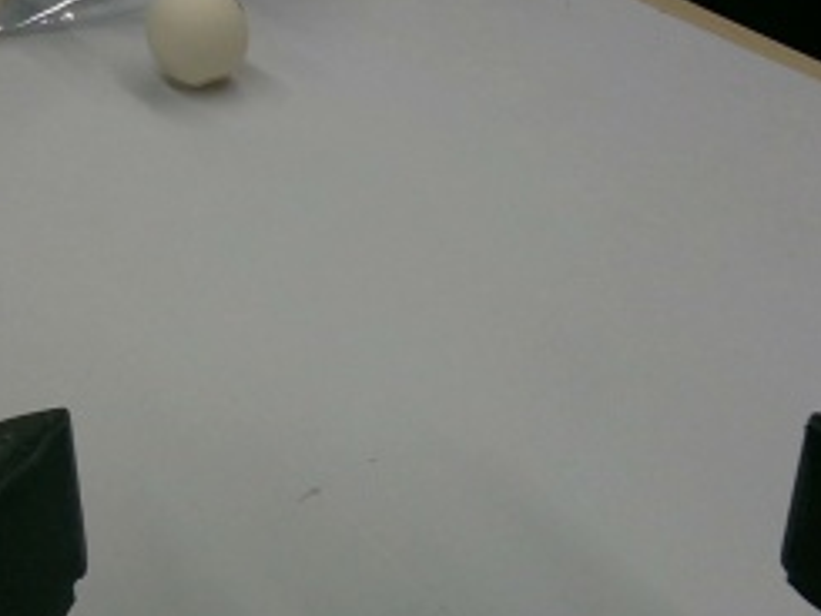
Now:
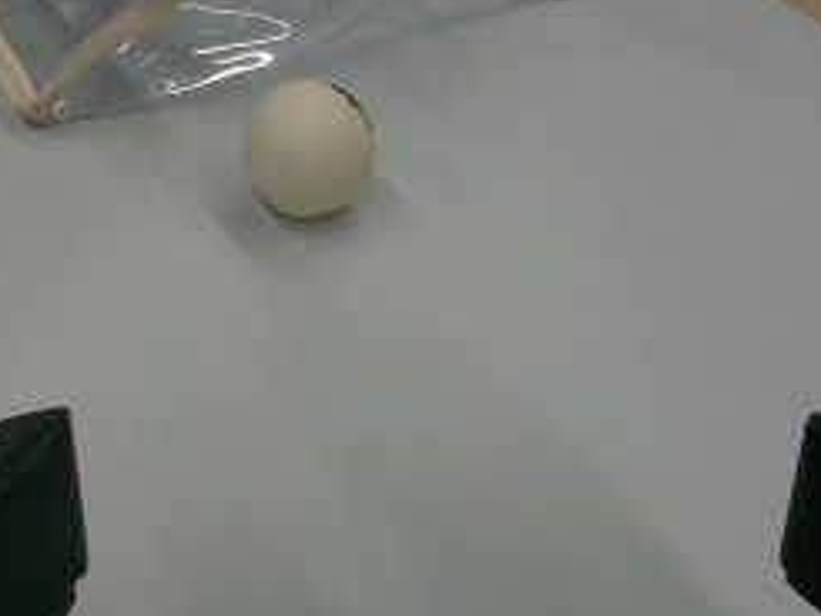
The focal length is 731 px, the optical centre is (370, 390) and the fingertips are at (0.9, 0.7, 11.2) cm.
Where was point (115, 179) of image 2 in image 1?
[43, 69]
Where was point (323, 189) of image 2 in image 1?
[211, 53]
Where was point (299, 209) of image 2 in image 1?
[194, 77]
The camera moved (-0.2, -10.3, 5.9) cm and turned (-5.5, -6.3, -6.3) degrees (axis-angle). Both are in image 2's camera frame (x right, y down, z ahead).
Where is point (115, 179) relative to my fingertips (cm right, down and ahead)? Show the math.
Same point in image 1: (43, 69)
Lens distortion: small
Without the rotation = (43, 69) rotated by (5.5, 6.3, 6.3) degrees = (162, -34)
Shift in y = -34 - 179 = -213 px
Pixels from centre = -34 - 390 = -424 px
Depth = (focal length * move down - pixels from centre * move ahead) / shift = (731 * (-10.3) - (-424) * 5.9) / (-213) = (-7529.3 - (-2501.6)) / (-213) = -5027.7 / (-213) = 23.6 cm
Right of the camera = (x - centre x) * depth / focal length = (115 - 370) * 23.6 / 731 = -8.2 cm
Down from the camera = (y - centre y) * depth / focal length = (179 - 390) * 23.6 / 731 = -6.8 cm
From the fingertips = (right, down, depth) - fingertips = (-8.2, -6.8, 23.6) - (0.9, 0.7, 11.2) = (-9.1, -7.5, 12.4) cm
Is that point where the fingertips would close? no
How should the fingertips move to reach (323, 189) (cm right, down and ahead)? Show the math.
Same point in image 1: (211, 53)
Lens distortion: small
Without the rotation = (211, 53) rotated by (5.5, 6.3, 6.3) degrees = (330, -42)
Shift in y = -42 - 189 = -231 px
Pixels from centre = -42 - 390 = -432 px
Depth = (focal length * move down - pixels from centre * move ahead) / shift = (731 * (-10.3) - (-432) * 5.9) / (-231) = (-7529.3 - (-2548.8)) / (-231) = -4980.5 / (-231) = 21.6 cm
Right of the camera = (x - centre x) * depth / focal length = (323 - 370) * 21.6 / 731 = -1.4 cm
Down from the camera = (y - centre y) * depth / focal length = (189 - 390) * 21.6 / 731 = -5.9 cm
From the fingertips = (right, down, depth) - fingertips = (-1.4, -5.9, 21.6) - (0.9, 0.7, 11.2) = (-2.3, -6.6, 10.4) cm
Is that point where the fingertips would close? no
